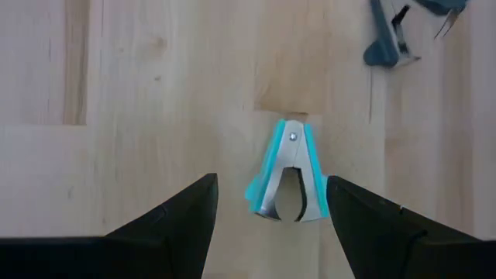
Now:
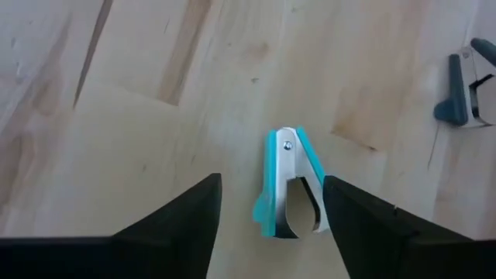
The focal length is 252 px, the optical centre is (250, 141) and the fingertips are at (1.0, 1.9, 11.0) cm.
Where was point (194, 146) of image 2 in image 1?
[115, 157]
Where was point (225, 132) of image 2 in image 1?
[141, 136]
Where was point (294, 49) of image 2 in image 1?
[192, 34]
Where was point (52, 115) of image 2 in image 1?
out of view
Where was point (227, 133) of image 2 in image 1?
[144, 137]
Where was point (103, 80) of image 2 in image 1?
[3, 123]
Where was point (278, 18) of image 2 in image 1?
[167, 7]
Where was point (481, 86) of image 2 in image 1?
[404, 19]
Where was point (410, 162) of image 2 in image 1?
[348, 116]
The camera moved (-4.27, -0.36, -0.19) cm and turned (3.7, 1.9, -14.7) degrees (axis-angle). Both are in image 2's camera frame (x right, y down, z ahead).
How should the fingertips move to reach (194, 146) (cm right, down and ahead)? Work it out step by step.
Match in image 1: (115, 157)
Lens distortion: small
With the camera's turn undone = (115, 157) rotated by (-3.7, -1.9, 14.7) degrees = (102, 137)
Shift in x = 102 - 194 = -92 px
Pixels from centre = 102 - 250 = -148 px
Depth = (focal length × move right - pixels from centre × move ahead) / shift = (252 × (-4.27) - (-148) × (-0.19)) / (-92) = (-1076.04 - 28.12) / (-92) = -1104.16 / (-92) = 12.0 cm
Right of the camera = (x - centre x) × depth / focal length = (194 - 250) × 12.0 / 252 = -2.7 cm
Down from the camera = (y - centre y) × depth / focal length = (146 - 141) × 12.0 / 252 = 0.2 cm
From the fingertips = (right, down, depth) - fingertips = (-2.7, 0.2, 12.0) - (1.0, 1.9, 11.0) = (-3.7, -1.7, 1.0) cm
Between the fingers? no
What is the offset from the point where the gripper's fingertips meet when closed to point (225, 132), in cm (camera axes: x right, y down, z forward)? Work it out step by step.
Match in image 1: (141, 136)
Lens distortion: small
With the camera's turn undone = (141, 136) rotated by (-3.7, -1.9, 14.7) degrees = (134, 123)
Shift in x = 134 - 225 = -91 px
Pixels from centre = 134 - 250 = -116 px
Depth = (focal length × move right - pixels from centre × move ahead) / shift = (252 × (-4.27) - (-116) × (-0.19)) / (-91) = (-1076.04 - 22.04) / (-91) = -1098.08 / (-91) = 12.1 cm
Right of the camera = (x - centre x) × depth / focal length = (225 - 250) × 12.1 / 252 = -1.2 cm
Down from the camera = (y - centre y) × depth / focal length = (132 - 141) × 12.1 / 252 = -0.4 cm
From the fingertips = (right, down, depth) - fingertips = (-1.2, -0.4, 12.1) - (1.0, 1.9, 11.0) = (-2.2, -2.3, 1.1) cm
Between the fingers? no
